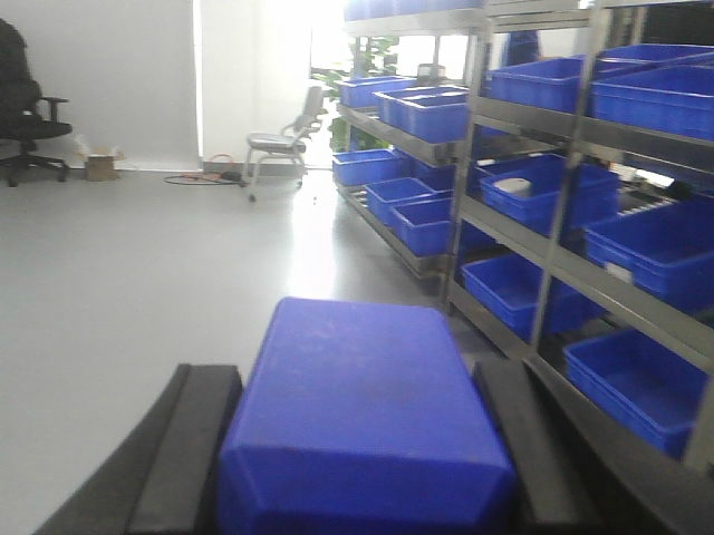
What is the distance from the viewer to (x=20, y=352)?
199.8cm

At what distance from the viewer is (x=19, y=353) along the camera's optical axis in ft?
6.528

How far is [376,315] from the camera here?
117 millimetres

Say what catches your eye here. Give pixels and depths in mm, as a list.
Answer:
- black office chair (22, 100): 3860 mm

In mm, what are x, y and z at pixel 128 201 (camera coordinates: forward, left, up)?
(3820, 1575, 317)

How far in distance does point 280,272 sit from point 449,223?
0.926m

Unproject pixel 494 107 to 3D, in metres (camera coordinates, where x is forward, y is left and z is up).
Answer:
(2.087, -0.533, 0.532)

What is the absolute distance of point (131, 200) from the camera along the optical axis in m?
3.851

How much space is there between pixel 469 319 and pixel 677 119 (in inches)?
46.10

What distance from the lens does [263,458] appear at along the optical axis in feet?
0.249

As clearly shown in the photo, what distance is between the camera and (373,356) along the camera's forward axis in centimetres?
10.2

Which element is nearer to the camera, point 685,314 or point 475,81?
point 685,314

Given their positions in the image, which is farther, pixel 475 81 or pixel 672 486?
pixel 475 81

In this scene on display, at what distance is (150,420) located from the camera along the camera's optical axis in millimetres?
89

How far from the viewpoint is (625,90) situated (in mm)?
1494

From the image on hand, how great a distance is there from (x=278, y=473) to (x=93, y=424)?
6.057ft

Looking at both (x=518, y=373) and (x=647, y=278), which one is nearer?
(x=518, y=373)

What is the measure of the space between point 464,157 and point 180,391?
2305 mm
